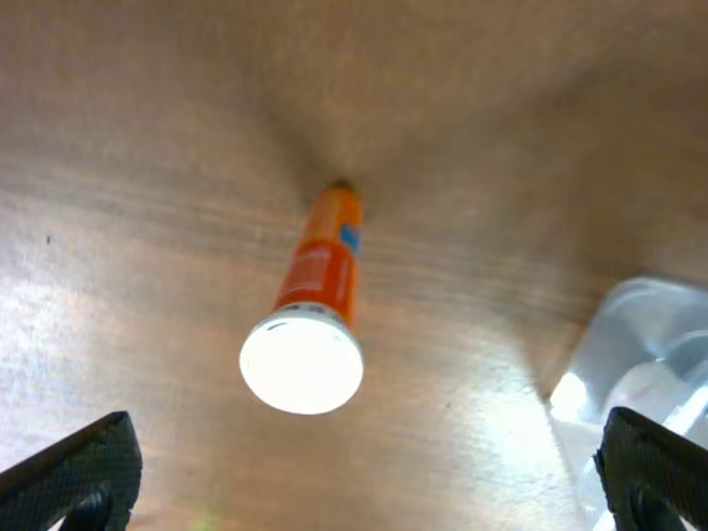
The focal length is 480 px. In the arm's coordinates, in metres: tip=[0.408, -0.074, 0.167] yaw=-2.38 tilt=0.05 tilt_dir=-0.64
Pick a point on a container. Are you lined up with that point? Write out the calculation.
Container: at (303, 356)
Where the gripper would land: (376, 197)
Error right in the picture ~ -0.020 m
Error up in the picture ~ -0.009 m
Picture right, in the arm's axes = (cos(yaw), sin(yaw)) = (cos(-2.38), sin(-2.38)) = (-0.724, -0.690)
Picture up, in the arm's axes = (-sin(yaw), cos(yaw)) = (0.690, -0.724)
Move = error right * picture right + error up * picture up = -0.020 * (-0.724, -0.690) + (-0.009) * (0.690, -0.724) = (0.008, 0.020) m
New position = tip + move = (0.408, -0.074) + (0.008, 0.020) = (0.416, -0.054) m
Length of the move = sqrt(0.008**2 + 0.020**2) = 0.022 m
Lined up (within 0.02 m)? 0.022 >= 0.02, so no
